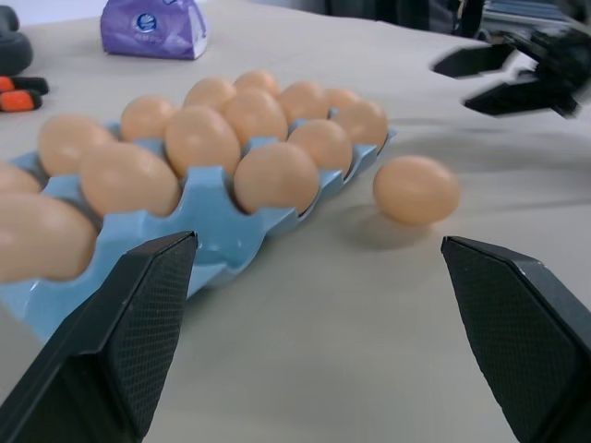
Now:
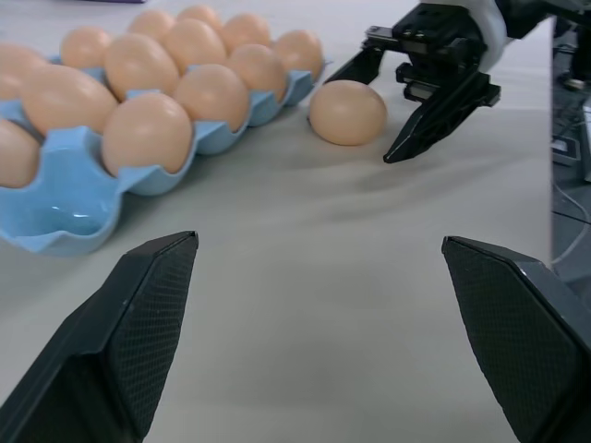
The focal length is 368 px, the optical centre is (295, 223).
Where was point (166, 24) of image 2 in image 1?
[226, 92]
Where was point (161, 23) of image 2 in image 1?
[221, 91]
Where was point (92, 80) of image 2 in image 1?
[152, 156]
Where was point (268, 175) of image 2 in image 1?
[331, 261]
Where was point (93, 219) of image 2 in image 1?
hidden
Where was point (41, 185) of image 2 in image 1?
[92, 277]
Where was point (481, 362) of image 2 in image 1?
on the gripper
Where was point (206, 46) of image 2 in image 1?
[267, 117]
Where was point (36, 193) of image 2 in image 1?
[87, 286]
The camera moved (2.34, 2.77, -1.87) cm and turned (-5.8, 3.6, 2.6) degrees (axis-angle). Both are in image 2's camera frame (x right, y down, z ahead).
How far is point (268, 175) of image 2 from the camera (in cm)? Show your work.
Same point in image 1: (331, 261)
Lens distortion: small
With the camera's turn undone = (331, 261) rotated by (5.8, -3.6, -2.6) degrees = (308, 222)
Disparity in y = 222 − 175 = 47 px
Pixels from centre = 222 − 223 = -1 px
Depth = (focal length × move down − pixels from centre × move ahead) ÷ disparity = (368 × 2.77 − (-1) × (-1.87)) ÷ 47 = (1019.36 − 1.87) ÷ 47 = 1017.49 ÷ 47 = 21.6 cm
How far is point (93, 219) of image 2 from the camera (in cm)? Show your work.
Same point in image 1: hidden, so can't triangulate
Depth by eye ≈ 16.9 cm
